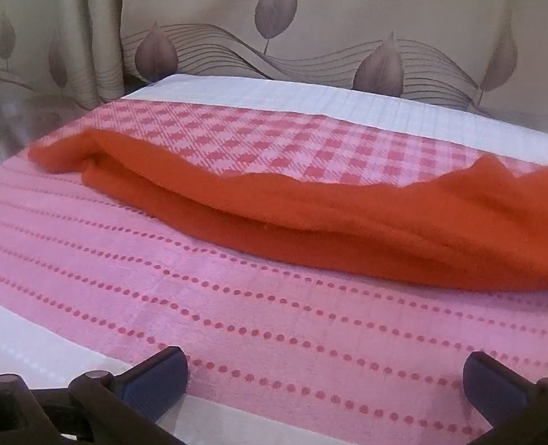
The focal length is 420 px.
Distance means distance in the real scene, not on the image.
**Question:** How far is point <271, 7> away from point <269, 20>?
**Answer:** That's roughly 1.7cm.

**Question:** What is the distance between the camera and point <280, 327>?
**Answer:** That's 17.2cm.

**Question:** From the viewpoint of this shot, is point <269, 136> under 44cm away? (Y/N)
**Answer:** Y.

**Question:** Camera-to-point <539, 96> range?
**Answer:** It's about 36.9cm away.

**Question:** If I'm looking through this camera, how far away is point <111, 25>?
**Answer:** That's 45.3cm.

